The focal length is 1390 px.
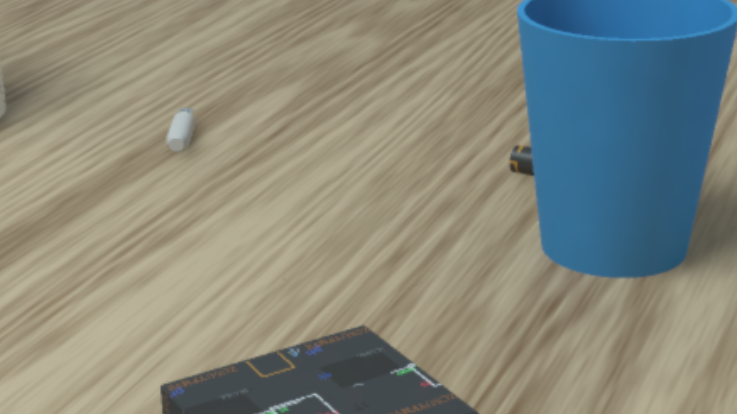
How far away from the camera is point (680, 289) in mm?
605

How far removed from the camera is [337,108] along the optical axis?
82.3 centimetres

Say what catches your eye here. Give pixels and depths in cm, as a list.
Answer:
- cup [622,119]: 57.7 cm
- plug [181,129]: 76.2 cm

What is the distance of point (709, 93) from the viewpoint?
584mm

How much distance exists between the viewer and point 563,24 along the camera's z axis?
638 millimetres

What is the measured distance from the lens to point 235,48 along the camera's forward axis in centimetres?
94.1

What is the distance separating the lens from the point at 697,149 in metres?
0.595
